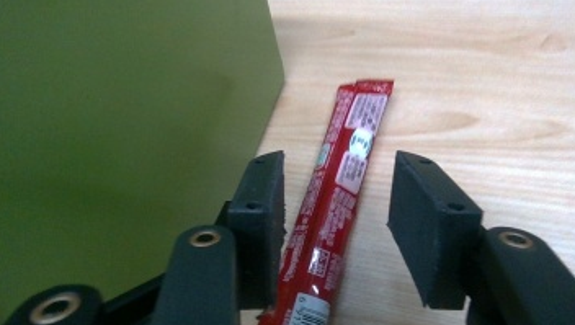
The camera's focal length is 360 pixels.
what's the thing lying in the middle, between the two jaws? A long, thin red packet
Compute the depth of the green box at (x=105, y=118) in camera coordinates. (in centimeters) Around 8.2 cm.
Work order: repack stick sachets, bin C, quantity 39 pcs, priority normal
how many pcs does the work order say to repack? 39 pcs
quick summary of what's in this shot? A gripper's dark jaws are open around a slim red packet on a light wood-grain surface, with a big green box-like object on the left.
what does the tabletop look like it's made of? Light wood or wood-effect laminate
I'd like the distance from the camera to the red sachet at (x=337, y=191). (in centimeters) Around 13.7 cm.
